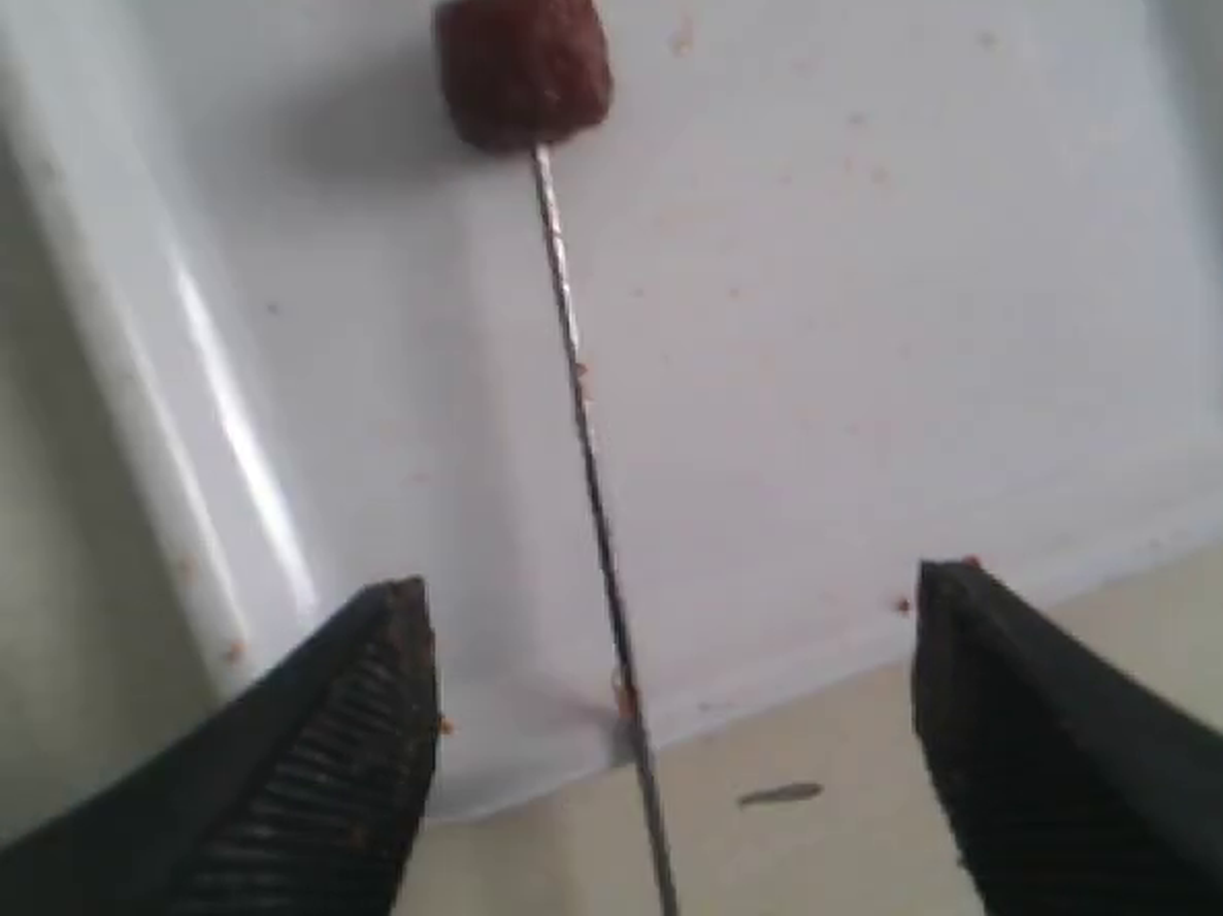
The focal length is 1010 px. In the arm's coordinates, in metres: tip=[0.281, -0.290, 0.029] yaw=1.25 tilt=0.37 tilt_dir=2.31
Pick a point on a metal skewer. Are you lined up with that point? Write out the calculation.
Metal skewer: pixel (634, 721)
Going straight down, the gripper lands at: (619, 568)
Gap right in the picture ≈ 0.002 m
Gap up in the picture ≈ -0.022 m
Picture right, in the arm's axes = (cos(yaw), sin(yaw)) = (cos(1.25), sin(1.25)) = (0.315, 0.949)
Picture up, in the arm's axes = (-sin(yaw), cos(yaw)) = (-0.949, 0.315)
Move = gap right · picture right + gap up · picture up = 0.002 · (0.315, 0.949) + (-0.022) · (-0.949, 0.315) = (0.022, -0.005) m
Goal = tip + move = (0.281, -0.290) + (0.022, -0.005) = (0.303, -0.295) m
Distance to move = √(0.022² + (-0.005)²) = 0.023 m
Lined up (within 0.02 m)? 0.023 ≥ 0.02, so no
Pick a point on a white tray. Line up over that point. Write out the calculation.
White tray: pixel (941, 209)
Going straight down, the gripper lands at: (619, 568)
Gap right in the picture ≈ 0.054 m
Gap up in the picture ≈ 0.057 m
Picture right, in the arm's axes = (cos(yaw), sin(yaw)) = (cos(1.25), sin(1.25)) = (0.315, 0.949)
Picture up, in the arm's axes = (-sin(yaw), cos(yaw)) = (-0.949, 0.315)
Move = gap right · picture right + gap up · picture up = 0.054 · (0.315, 0.949) + 0.057 · (-0.949, 0.315) = (-0.037, 0.069) m
Goal = tip + move = (0.281, -0.290) + (-0.037, 0.069) = (0.244, -0.221) m
Distance to move = √((-0.037)² + 0.069²) = 0.078 m
Lined up before moving (within 0.02 m)? 0.078 ≥ 0.02, so no
